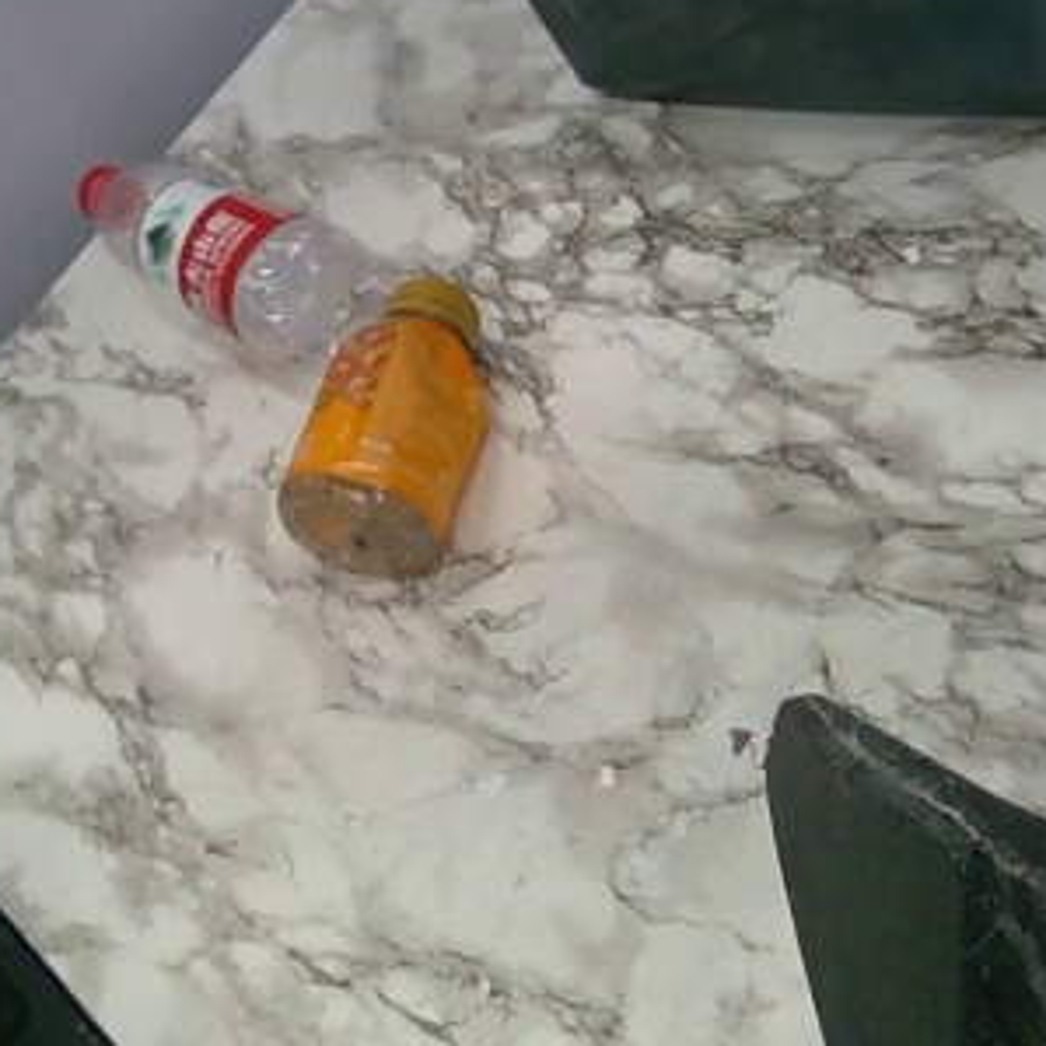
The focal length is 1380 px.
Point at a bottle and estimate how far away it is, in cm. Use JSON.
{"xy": [393, 432], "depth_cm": 50.3}
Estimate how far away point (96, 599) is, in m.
0.622
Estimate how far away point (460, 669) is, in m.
0.501
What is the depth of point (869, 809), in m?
0.114
